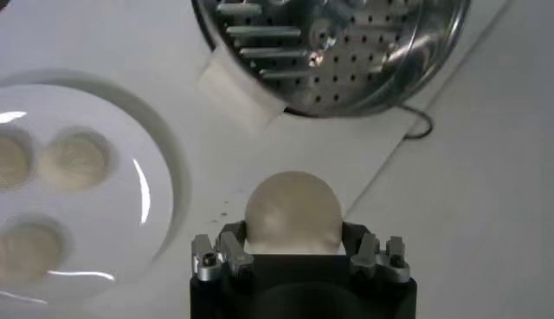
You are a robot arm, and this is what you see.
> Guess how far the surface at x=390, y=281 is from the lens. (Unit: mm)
I'd say 147 millimetres.
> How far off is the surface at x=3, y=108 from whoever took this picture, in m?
Estimated at 0.372 metres.
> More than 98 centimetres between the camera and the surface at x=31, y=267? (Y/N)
N
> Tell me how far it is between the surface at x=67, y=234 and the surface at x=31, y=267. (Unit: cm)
It comes to 5.8 centimetres.
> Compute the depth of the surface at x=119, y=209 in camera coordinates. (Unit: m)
Maybe 0.440 metres.
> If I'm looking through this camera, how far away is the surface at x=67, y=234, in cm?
It's about 42.9 centimetres away.
